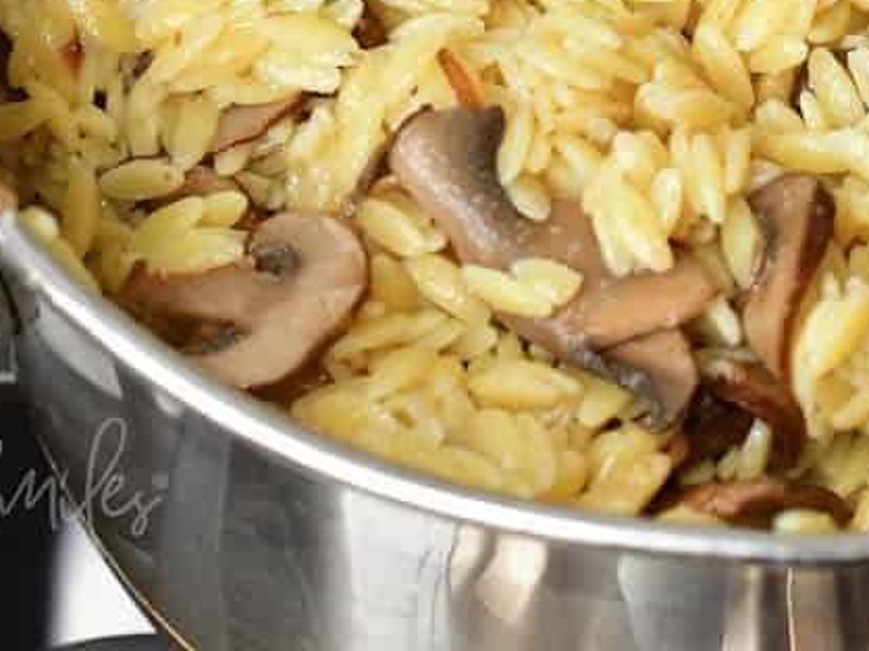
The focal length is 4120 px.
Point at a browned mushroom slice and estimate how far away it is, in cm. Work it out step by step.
Location: (562, 238)
Endpoints: (404, 125), (693, 387)
Apparent span = √((693 − 404)² + (387 − 125)²) = 390 px
True span ≈ 4.2 cm
Depth = focal length × true span ÷ apparent span = 4120 × 4.2 ÷ 390 = 44.4 cm
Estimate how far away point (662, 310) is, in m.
0.437
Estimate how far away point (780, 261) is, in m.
0.439
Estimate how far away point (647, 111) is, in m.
0.449
